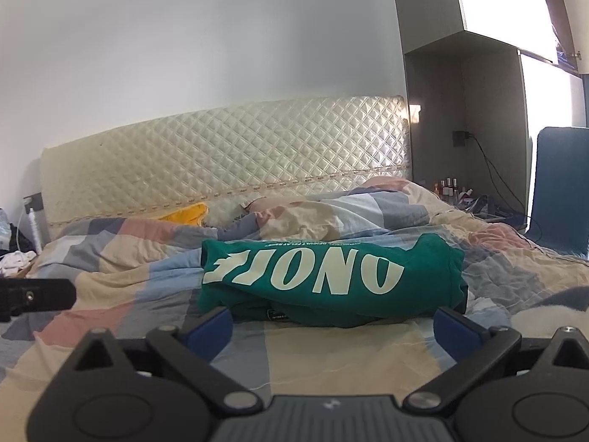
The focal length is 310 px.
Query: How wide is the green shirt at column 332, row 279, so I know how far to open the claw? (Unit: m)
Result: 0.131
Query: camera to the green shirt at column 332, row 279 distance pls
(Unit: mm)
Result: 443
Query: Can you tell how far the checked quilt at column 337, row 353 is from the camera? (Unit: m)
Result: 0.430
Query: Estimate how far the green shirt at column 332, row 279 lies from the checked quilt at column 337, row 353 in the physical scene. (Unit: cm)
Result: 10.9
